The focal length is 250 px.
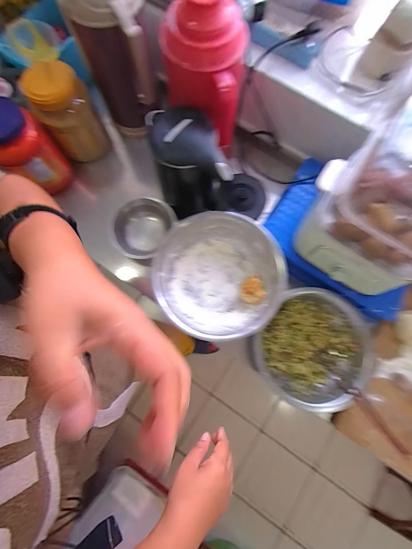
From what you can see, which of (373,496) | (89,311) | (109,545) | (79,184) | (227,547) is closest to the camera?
(89,311)

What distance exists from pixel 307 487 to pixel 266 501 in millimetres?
220

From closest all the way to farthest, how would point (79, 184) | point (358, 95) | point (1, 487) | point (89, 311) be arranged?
point (89, 311) < point (1, 487) < point (358, 95) < point (79, 184)

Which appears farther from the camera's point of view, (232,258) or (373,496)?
(373,496)

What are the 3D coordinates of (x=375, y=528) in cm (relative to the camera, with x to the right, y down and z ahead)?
(81.9, 122.4, 122.6)

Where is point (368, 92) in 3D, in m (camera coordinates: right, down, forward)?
(0.358, -0.401, 0.558)

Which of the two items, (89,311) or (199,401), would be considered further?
(199,401)

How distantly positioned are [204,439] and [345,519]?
1.445 m

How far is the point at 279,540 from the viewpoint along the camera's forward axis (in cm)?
123.7

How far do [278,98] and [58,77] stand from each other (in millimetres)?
514

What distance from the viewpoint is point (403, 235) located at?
461mm

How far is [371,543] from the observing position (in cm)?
121.2

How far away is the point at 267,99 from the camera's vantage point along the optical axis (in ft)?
2.006

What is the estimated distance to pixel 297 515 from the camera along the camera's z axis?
1.256m

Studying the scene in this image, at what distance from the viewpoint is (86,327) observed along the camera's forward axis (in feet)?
0.514

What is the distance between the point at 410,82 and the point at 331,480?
162.0cm

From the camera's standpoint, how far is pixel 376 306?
1.959 feet

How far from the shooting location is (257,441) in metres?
1.293

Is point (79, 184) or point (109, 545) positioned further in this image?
point (79, 184)

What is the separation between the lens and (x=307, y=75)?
2.043 ft

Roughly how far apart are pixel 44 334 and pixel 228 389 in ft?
4.385

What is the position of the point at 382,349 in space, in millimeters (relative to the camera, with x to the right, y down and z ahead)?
(445, 190, 641)

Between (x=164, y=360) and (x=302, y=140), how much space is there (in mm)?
741
